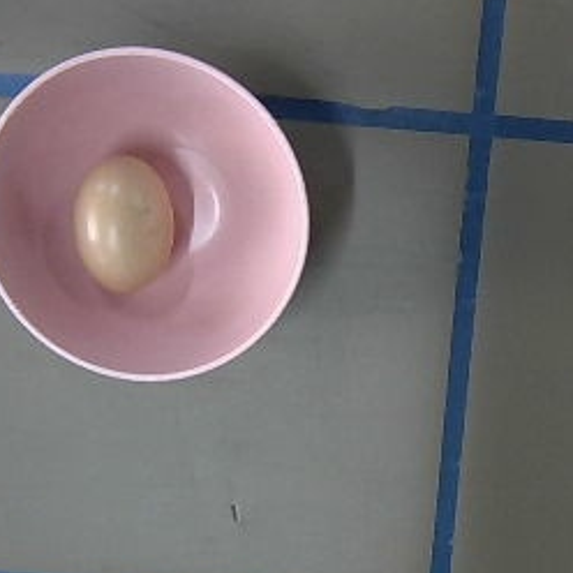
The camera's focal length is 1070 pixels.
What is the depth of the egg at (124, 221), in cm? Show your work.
Real size ≈ 5.8 cm
Endpoints: (124, 155), (124, 292)
Apparent size = 292 − 155 = 137 px
Distance = focal length × real size ÷ apparent size = 1070 × 5.8 ÷ 137 = 45.3 cm
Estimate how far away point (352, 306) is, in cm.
49.6
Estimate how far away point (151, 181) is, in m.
0.457
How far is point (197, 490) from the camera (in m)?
0.517
